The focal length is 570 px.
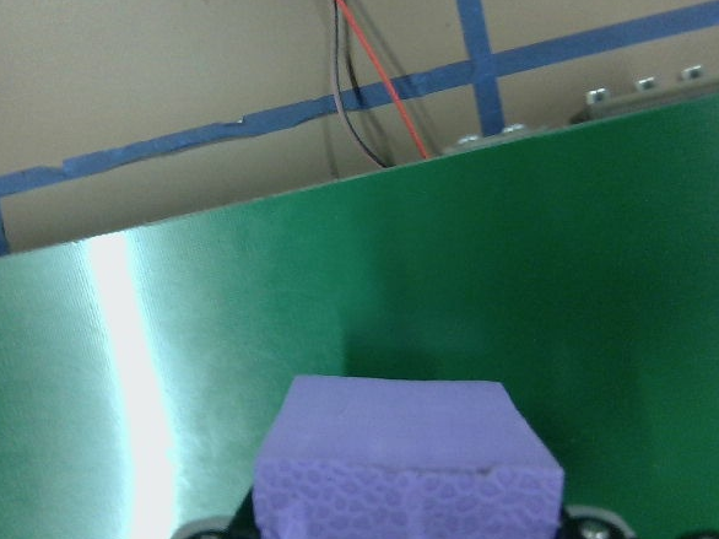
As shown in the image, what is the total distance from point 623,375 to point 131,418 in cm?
16.2

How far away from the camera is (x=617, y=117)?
170 mm

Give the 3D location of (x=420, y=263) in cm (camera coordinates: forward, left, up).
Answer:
(17.9, -1.9, 0.2)

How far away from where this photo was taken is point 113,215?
0.26 metres

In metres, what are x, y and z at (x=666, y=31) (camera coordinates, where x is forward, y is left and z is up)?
(0.230, -0.124, 0.096)

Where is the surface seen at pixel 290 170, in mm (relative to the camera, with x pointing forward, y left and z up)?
(250, 31, 44)

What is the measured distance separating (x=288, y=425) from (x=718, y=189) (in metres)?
0.14

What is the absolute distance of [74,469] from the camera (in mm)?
198

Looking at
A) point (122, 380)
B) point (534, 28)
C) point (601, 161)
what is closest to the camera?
point (601, 161)

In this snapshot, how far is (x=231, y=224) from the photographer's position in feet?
0.60

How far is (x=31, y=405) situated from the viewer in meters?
0.20

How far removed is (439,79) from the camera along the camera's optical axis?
24.0 cm

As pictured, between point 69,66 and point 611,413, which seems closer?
point 611,413

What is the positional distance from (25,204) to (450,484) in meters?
0.24

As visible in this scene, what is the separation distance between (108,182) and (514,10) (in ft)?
0.63

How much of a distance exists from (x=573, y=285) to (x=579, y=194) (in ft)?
0.09

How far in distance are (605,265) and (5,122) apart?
0.861 ft

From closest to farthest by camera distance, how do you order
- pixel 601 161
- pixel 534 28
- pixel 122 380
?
pixel 601 161
pixel 122 380
pixel 534 28

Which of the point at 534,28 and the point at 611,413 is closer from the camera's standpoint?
the point at 611,413

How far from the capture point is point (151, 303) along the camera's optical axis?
0.619 ft

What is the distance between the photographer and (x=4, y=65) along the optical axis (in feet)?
0.84

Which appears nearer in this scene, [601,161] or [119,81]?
[601,161]

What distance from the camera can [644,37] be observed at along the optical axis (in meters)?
0.23
